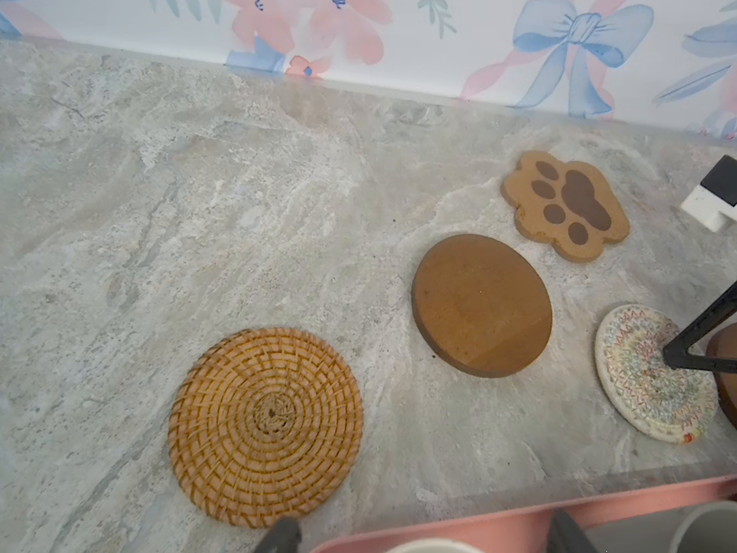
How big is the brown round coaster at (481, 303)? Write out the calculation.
Actual size ≈ 10.7 cm
Edge pixels: (427, 253), (534, 360)
Size in the image = √((534 - 427)² + (360 - 253)²) = 151 px
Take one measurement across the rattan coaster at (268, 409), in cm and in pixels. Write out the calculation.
Actual size ≈ 10.5 cm
Edge pixels: (169, 427), (361, 427)
Size in the image = 361 - 169 = 192 px
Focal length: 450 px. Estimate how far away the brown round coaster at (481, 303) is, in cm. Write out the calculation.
Depth = focal length × actual size / size in the image = 450 × 10.7 / 151 = 31.9 cm
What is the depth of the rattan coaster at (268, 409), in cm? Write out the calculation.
Depth = focal length × actual size / size in the image = 450 × 10.5 / 192 = 24.6 cm
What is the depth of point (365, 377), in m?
0.293
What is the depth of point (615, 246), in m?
0.418
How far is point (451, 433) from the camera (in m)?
0.289
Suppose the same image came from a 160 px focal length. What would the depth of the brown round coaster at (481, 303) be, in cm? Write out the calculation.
Depth = focal length × actual size / size in the image = 160 × 10.7 / 151 = 11.3 cm
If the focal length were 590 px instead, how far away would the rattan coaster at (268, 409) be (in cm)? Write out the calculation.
Depth = focal length × actual size / size in the image = 590 × 10.5 / 192 = 32.3 cm
